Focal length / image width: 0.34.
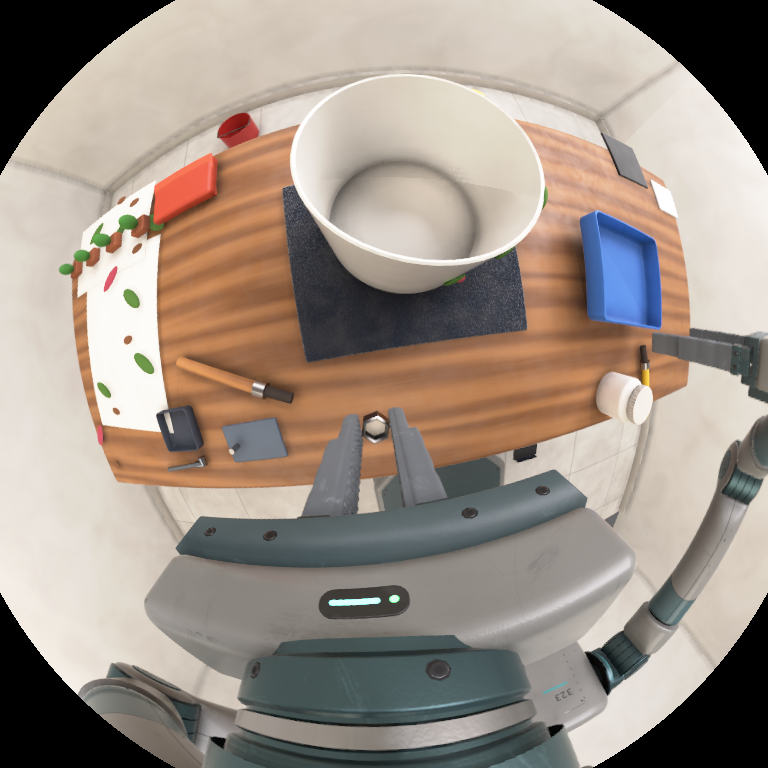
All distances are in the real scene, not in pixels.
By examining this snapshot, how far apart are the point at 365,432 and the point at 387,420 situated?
20 millimetres

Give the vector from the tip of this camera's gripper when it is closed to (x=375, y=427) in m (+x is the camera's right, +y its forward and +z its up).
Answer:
(0.000, 0.004, -0.003)

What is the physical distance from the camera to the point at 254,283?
0.341 metres

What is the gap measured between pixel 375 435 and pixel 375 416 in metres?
0.022

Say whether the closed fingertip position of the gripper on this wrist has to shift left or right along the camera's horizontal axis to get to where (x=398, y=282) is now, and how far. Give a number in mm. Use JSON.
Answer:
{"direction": "right", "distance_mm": 22}

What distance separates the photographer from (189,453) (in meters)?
0.401

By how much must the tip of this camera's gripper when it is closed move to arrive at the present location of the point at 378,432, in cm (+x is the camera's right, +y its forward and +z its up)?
(0.2, 0.6, -0.7)

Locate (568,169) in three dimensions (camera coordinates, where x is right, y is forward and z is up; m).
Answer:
(0.356, 0.296, 0.414)

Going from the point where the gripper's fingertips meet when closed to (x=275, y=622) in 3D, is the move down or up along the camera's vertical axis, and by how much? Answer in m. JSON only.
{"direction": "down", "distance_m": 0.017}

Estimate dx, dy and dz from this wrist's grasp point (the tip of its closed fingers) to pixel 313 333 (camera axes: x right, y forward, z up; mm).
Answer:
(-91, 148, 103)

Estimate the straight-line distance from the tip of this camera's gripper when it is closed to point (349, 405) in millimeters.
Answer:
187

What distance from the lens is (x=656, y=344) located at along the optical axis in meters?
0.189

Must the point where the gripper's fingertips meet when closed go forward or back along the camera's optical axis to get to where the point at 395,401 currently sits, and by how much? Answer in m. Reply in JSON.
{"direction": "forward", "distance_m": 0.182}

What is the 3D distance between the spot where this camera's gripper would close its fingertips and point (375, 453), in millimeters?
215

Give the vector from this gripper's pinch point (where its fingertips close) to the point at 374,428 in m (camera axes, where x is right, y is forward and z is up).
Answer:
(-0.001, 0.005, -0.003)

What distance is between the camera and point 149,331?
0.342 m

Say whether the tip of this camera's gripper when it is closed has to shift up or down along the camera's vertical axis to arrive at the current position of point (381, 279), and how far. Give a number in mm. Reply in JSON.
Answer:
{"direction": "up", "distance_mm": 143}

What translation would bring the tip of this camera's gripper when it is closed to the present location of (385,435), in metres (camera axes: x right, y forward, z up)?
(0.008, -0.003, -0.008)

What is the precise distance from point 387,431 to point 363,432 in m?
0.019

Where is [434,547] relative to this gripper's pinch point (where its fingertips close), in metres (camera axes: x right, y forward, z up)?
(0.019, -0.151, -0.008)
